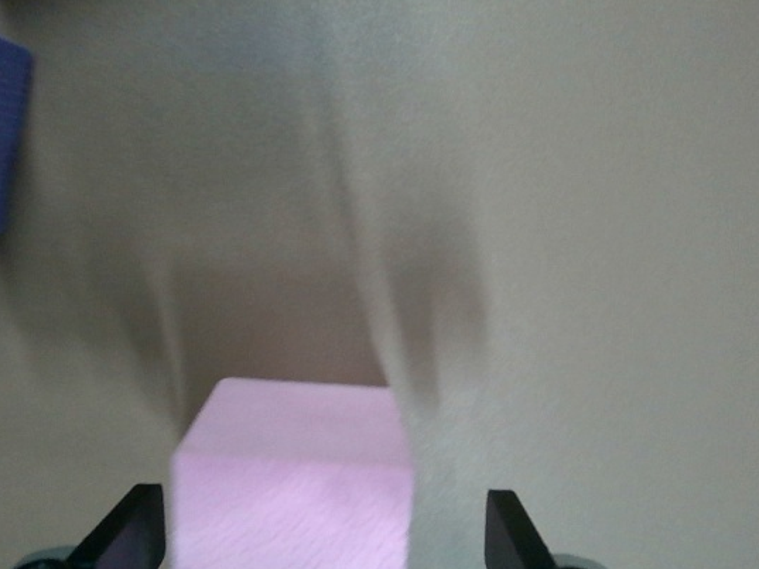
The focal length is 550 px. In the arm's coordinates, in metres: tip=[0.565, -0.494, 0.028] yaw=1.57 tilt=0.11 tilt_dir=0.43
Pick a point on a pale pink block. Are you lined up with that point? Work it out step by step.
Pale pink block: at (291, 499)
Spot straight below the gripper: (326, 517)
Error right in the image ≈ -0.006 m
Error up in the image ≈ 0.029 m
Image right, in the arm's axes = (cos(yaw), sin(yaw)) = (cos(1.57), sin(1.57)) = (0.001, 1.000)
Image up, in the arm's axes = (-sin(yaw), cos(yaw)) = (-1.000, 0.001)
Move = error right × image right + error up × image up = -0.006 × (0.001, 1.000) + 0.029 × (-1.000, 0.001) = (-0.029, -0.006) m
Goal = tip + move = (0.565, -0.494) + (-0.029, -0.006) = (0.536, -0.500) m
Distance to move = √((-0.029)² + (-0.006)²) = 0.030 m
Lined up (within 0.02 m)? 0.030 ≥ 0.02, so no
